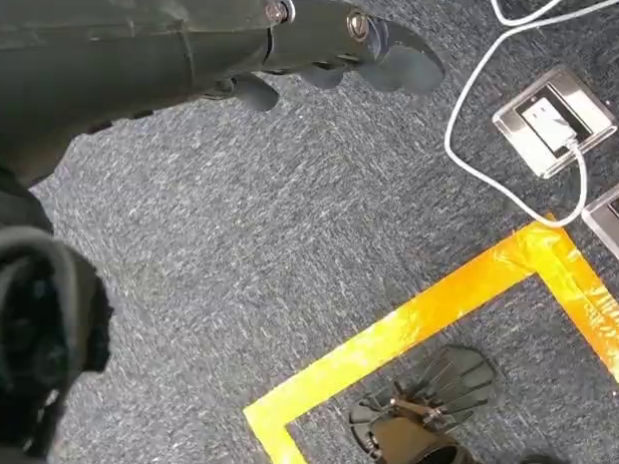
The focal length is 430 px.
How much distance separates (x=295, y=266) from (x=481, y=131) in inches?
13.71

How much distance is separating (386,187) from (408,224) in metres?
0.066

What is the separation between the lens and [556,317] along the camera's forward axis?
0.541 meters

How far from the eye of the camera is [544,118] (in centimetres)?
54.8

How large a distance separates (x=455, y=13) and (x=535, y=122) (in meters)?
0.201

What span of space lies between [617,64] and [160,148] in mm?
741

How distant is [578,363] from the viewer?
52.7cm

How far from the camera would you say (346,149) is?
0.672 meters

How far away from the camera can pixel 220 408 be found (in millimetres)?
759

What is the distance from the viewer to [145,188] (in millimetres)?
834

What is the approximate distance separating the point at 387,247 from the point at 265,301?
0.746ft

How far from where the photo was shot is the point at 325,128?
0.687m

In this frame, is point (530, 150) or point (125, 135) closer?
point (530, 150)

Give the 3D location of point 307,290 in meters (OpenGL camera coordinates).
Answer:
(-0.002, -0.093, -0.692)

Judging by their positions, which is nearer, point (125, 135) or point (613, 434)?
point (613, 434)

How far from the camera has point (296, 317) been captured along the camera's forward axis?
0.700 meters

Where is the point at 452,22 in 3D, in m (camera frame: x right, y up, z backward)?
(0.209, 0.306, -0.608)

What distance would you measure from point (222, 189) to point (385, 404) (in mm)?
443

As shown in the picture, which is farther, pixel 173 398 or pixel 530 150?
pixel 173 398

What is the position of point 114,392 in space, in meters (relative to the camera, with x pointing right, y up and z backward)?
(-0.375, -0.311, -0.858)

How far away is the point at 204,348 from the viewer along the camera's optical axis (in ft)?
2.536
